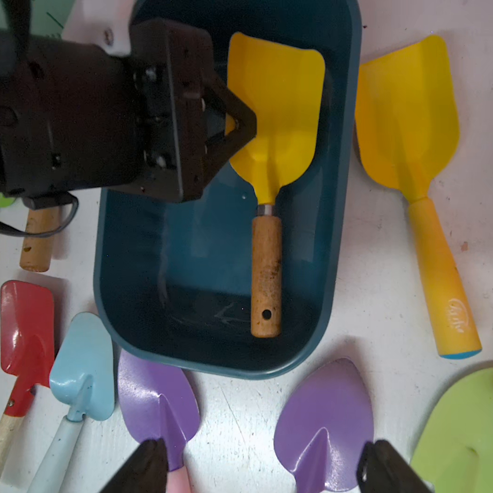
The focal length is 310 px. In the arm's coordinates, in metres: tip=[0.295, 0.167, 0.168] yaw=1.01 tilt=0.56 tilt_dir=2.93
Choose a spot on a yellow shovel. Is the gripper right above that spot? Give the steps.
Yellow shovel: pixel (275, 91)
Where the gripper would land: (315, 360)
Error right in the image ~ -0.026 m
Error up in the image ~ 0.187 m
Image right, in the arm's axes = (cos(yaw), sin(yaw)) = (cos(1.01), sin(1.01)) = (0.532, 0.847)
Image up, in the arm's axes = (-sin(yaw), cos(yaw)) = (-0.847, 0.532)
Move = error right * image right + error up * image up = -0.026 * (0.532, 0.847) + 0.187 * (-0.847, 0.532) = (-0.172, 0.077) m
Target = tip + move = (0.295, 0.167) + (-0.172, 0.077) = (0.123, 0.244) m
Distance to move = sqrt((-0.172)**2 + 0.077**2) = 0.188 m
Lined up (within 0.02 m)? 0.188 >= 0.02, so no
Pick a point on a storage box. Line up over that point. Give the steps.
Storage box: pixel (148, 262)
Where the gripper would land: (315, 360)
Error right in the image ~ -0.144 m
Error up in the image ~ 0.075 m
Image right, in the arm's axes = (cos(yaw), sin(yaw)) = (cos(1.01), sin(1.01)) = (0.532, 0.847)
Image up, in the arm's axes = (-sin(yaw), cos(yaw)) = (-0.847, 0.532)
Move = error right * image right + error up * image up = -0.144 * (0.532, 0.847) + 0.075 * (-0.847, 0.532) = (-0.140, -0.082) m
Target = tip + move = (0.295, 0.167) + (-0.140, -0.082) = (0.155, 0.085) m
Distance to move = sqrt((-0.140)**2 + (-0.082)**2) = 0.162 m
Lined up to begin with (within 0.02 m)? 0.162 >= 0.02, so no
